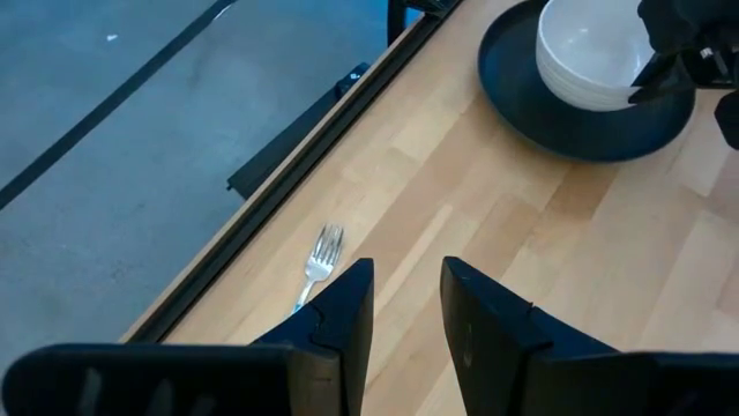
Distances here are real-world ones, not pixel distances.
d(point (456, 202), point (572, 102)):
6 in
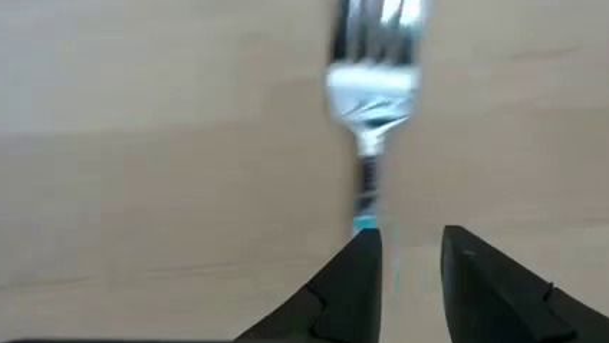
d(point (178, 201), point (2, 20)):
3 in
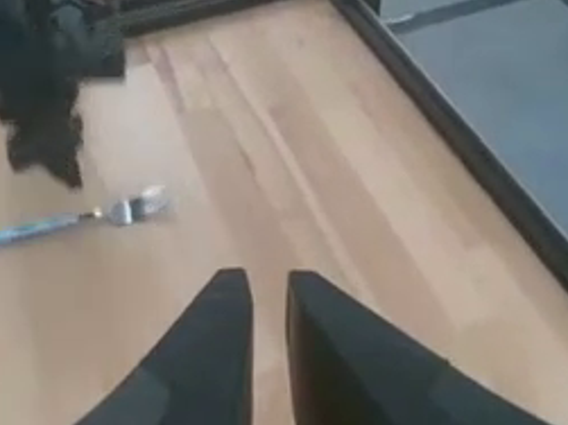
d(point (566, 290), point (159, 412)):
24 in
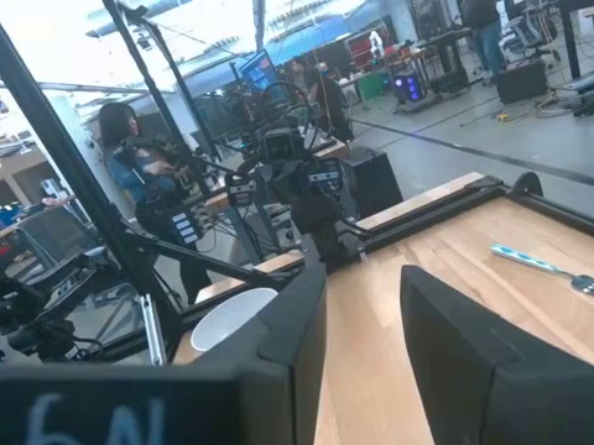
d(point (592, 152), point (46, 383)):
129 in
